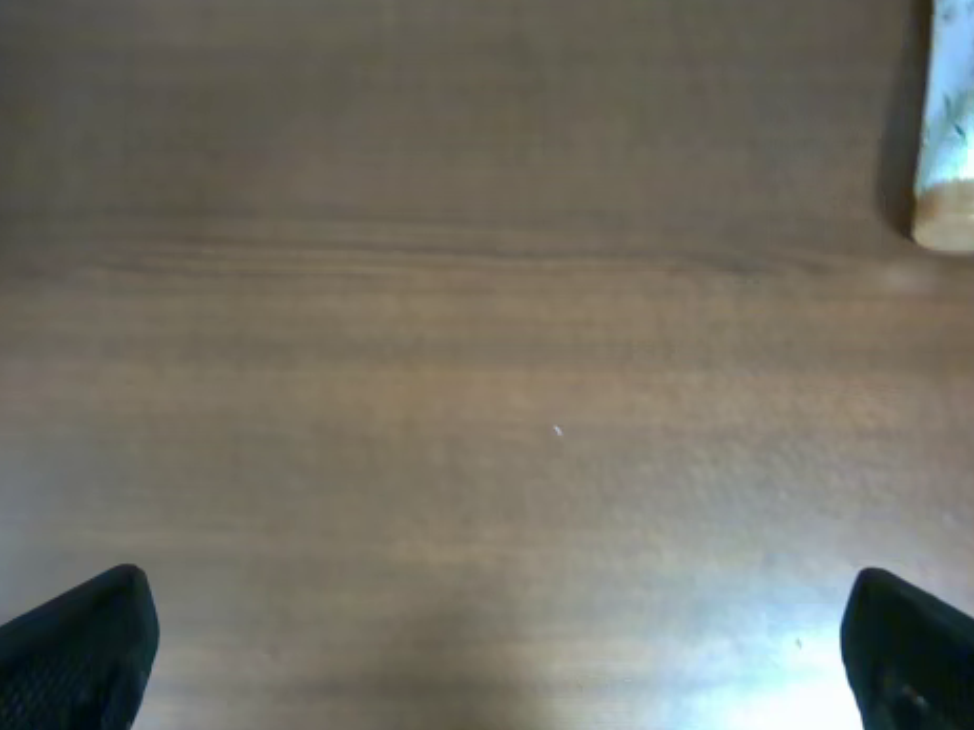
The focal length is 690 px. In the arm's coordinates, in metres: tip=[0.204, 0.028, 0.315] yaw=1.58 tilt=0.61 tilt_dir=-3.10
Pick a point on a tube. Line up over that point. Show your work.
Tube: at (962, 215)
Where the gripper would land: (503, 512)
Offset right in the picture ≈ 0.266 m
Offset up in the picture ≈ 0.172 m
Picture right, in the arm's axes = (cos(yaw), sin(yaw)) = (cos(1.58), sin(1.58)) = (-0.009, 1.000)
Picture up, in the arm's axes = (-sin(yaw), cos(yaw)) = (-1.000, -0.009)
Move = offset right × picture right + offset up × picture up = 0.266 × (-0.009, 1.000) + 0.172 × (-1.000, -0.009) = (-0.174, 0.264) m
New position = tip + move = (0.204, 0.028) + (-0.174, 0.264) = (0.030, 0.292) m
Distance to move = √((-0.174)² + 0.264²) = 0.316 m
Lined up before moving (within 0.02 m)? 0.316 ≥ 0.02, so no
